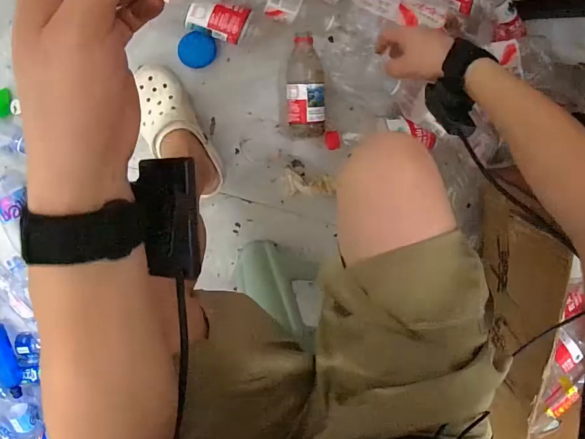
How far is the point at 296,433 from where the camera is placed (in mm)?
356

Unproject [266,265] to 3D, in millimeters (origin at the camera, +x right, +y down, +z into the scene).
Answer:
(-45, 81, 699)

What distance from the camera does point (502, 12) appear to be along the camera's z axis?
0.526m

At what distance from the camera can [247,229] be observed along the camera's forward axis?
0.729 meters

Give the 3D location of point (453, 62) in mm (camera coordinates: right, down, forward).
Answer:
(162, -157, 353)

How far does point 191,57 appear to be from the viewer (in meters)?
0.600

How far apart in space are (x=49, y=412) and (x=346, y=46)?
61.5 centimetres

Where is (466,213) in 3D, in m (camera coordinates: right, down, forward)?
(0.364, -0.014, 0.775)

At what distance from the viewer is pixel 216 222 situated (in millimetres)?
720

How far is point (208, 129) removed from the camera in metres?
0.657

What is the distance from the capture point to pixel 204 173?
61.4 cm

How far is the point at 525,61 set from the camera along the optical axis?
1.711 feet

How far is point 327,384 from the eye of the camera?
0.397 m
